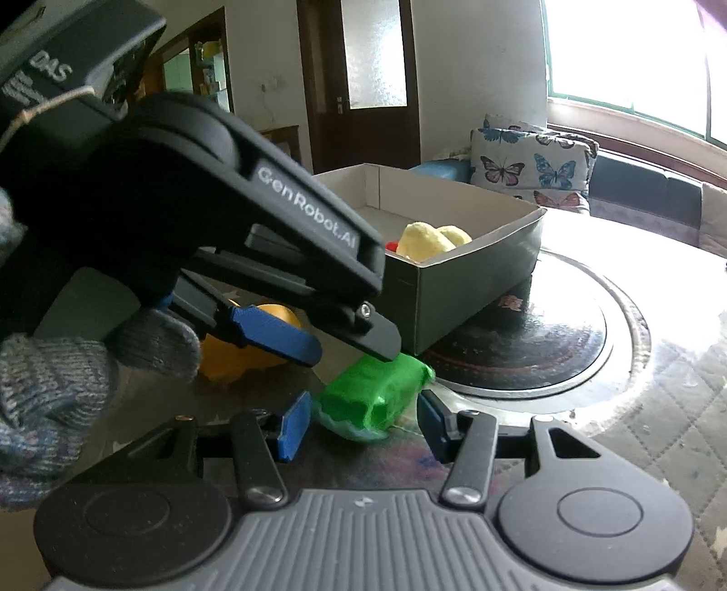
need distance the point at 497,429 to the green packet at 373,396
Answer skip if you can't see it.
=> 0.081 meters
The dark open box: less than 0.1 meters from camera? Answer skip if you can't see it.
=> Nope
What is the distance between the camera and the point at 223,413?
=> 0.194 meters
